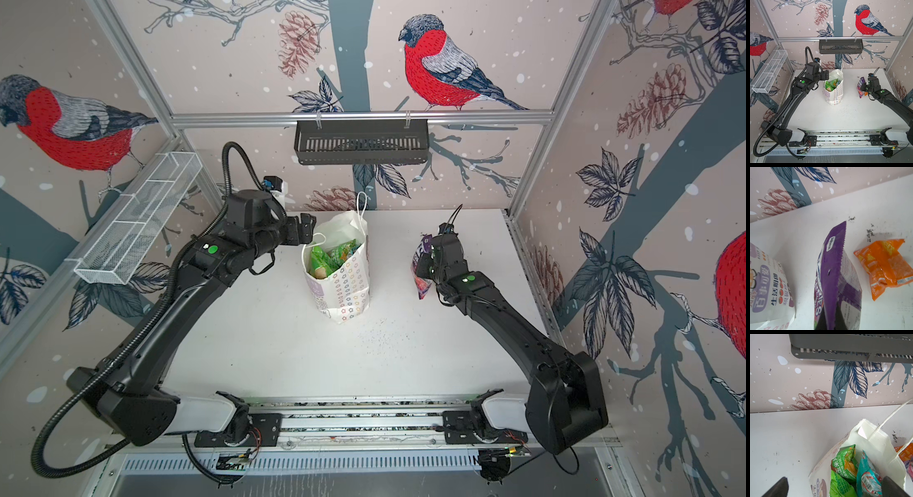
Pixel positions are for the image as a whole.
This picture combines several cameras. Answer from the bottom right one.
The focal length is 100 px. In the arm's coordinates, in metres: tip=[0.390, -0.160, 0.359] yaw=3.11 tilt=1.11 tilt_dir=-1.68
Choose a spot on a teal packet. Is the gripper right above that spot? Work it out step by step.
Teal packet: pixel (867, 482)
Where the gripper would land: (823, 493)
Error right in the image ≈ 0.109 m
Error up in the image ≈ 0.023 m
Image right, in the arm's axes = (cos(yaw), sin(yaw)) = (cos(3.11), sin(3.11)) = (-1.000, 0.032)
Image up, in the arm's axes = (-sin(yaw), cos(yaw)) = (-0.032, -1.000)
Move = error right · image right + error up · image up = 0.109 · (-1.000, 0.032) + 0.023 · (-0.032, -1.000) = (-0.110, -0.020) m
Target = tip + move = (0.390, -0.160) + (-0.110, -0.020) = (0.280, -0.180) m
Distance to move = √((-0.110)² + (-0.020)²) = 0.112 m
Lined up (within 0.02 m)? 0.112 ≥ 0.02, so no
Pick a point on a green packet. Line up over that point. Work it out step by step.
Green packet: pixel (844, 460)
Where the gripper would land: (823, 493)
Error right in the image ≈ 0.069 m
Error up in the image ≈ 0.089 m
Image right, in the arm's axes = (cos(yaw), sin(yaw)) = (cos(3.11), sin(3.11)) = (-1.000, 0.032)
Image up, in the arm's axes = (-sin(yaw), cos(yaw)) = (-0.032, -1.000)
Move = error right · image right + error up · image up = 0.069 · (-1.000, 0.032) + 0.089 · (-0.032, -1.000) = (-0.072, -0.087) m
Target = tip + move = (0.390, -0.160) + (-0.072, -0.087) = (0.318, -0.247) m
Distance to move = √((-0.072)² + (-0.087)²) = 0.113 m
Lined up already (within 0.02 m)? 0.113 ≥ 0.02, so no
